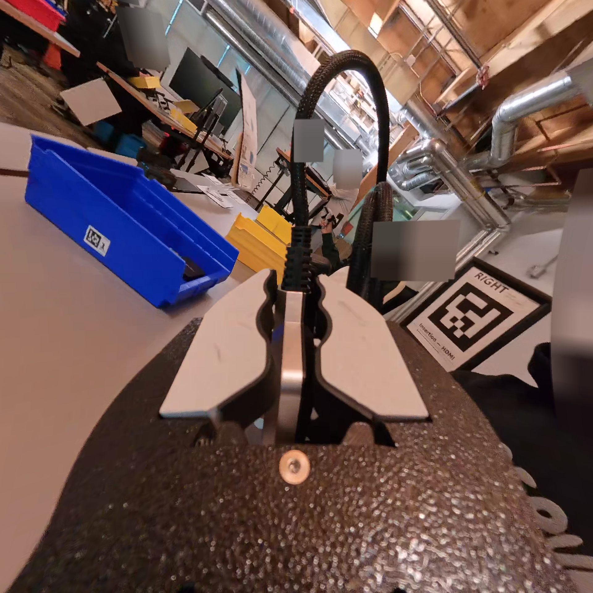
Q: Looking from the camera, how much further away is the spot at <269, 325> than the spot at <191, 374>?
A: approximately 3 centimeters
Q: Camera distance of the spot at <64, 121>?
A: approximately 262 centimeters
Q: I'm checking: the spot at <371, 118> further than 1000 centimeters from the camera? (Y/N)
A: N
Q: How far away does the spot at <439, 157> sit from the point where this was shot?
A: approximately 314 centimeters
